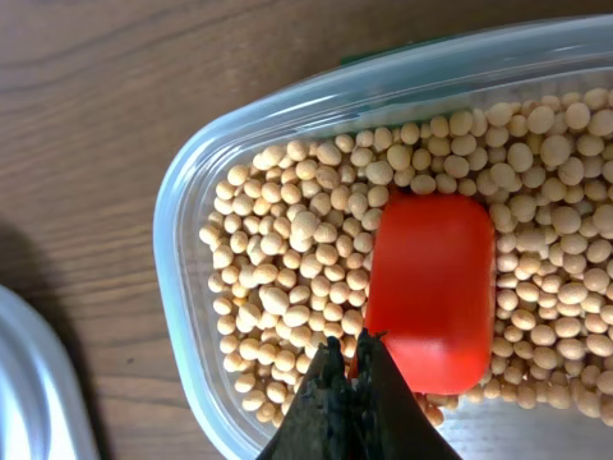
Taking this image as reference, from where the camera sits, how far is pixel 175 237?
5.07 inches

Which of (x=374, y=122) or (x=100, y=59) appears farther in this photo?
(x=100, y=59)

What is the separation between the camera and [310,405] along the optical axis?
6.7 cm

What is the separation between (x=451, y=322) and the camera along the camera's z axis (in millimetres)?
101

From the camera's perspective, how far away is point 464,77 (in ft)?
0.324

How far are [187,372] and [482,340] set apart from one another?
0.289 ft

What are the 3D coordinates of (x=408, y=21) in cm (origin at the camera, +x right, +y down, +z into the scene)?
(4.0, -8.2, 15.9)

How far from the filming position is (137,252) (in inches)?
8.94

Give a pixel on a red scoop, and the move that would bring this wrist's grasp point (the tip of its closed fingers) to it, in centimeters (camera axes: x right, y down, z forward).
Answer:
(431, 288), offset (2.5, -1.9, 0.9)

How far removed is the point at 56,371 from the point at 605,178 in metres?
0.270

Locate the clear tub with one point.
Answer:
(184, 203)

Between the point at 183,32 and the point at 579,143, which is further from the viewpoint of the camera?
the point at 183,32

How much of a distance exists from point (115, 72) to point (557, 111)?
202 mm

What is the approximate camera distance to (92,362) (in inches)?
9.89

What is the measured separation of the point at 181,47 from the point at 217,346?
0.142 m

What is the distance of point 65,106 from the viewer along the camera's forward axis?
230 millimetres

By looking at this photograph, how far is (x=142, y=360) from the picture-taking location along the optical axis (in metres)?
0.237

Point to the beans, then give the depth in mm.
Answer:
(570, 166), 105 mm

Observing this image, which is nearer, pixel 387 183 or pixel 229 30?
pixel 387 183

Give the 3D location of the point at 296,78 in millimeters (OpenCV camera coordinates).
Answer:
(-4, -66, 180)
